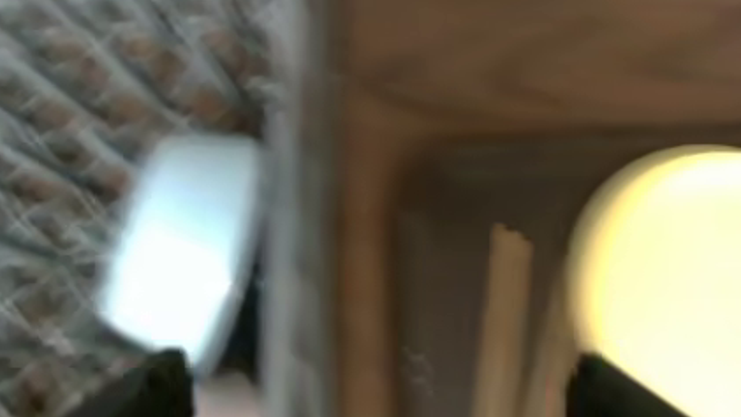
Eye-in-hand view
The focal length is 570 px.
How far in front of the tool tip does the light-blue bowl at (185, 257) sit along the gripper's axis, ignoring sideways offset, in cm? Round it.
13 centimeters

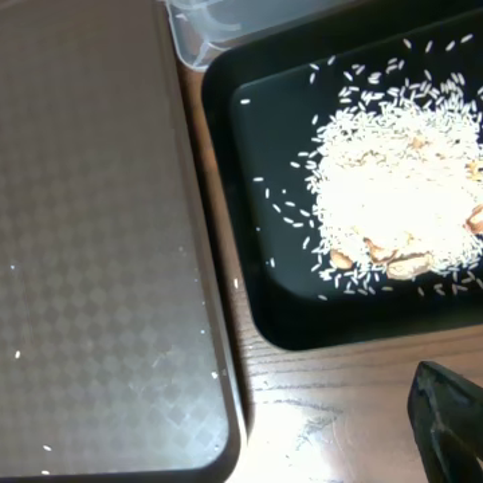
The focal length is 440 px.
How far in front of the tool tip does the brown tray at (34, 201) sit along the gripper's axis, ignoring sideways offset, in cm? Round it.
26 centimeters

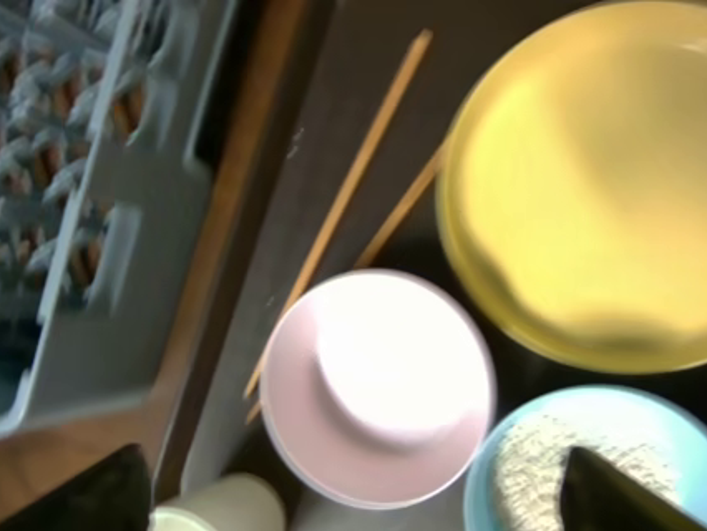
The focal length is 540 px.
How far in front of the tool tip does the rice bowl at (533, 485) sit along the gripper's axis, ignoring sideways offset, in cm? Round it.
14 centimeters

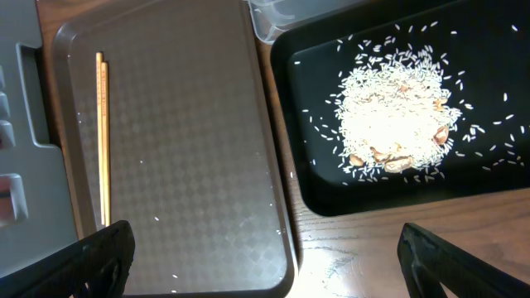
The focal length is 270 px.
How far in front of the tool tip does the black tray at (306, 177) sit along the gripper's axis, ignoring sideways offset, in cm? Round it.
18 centimeters

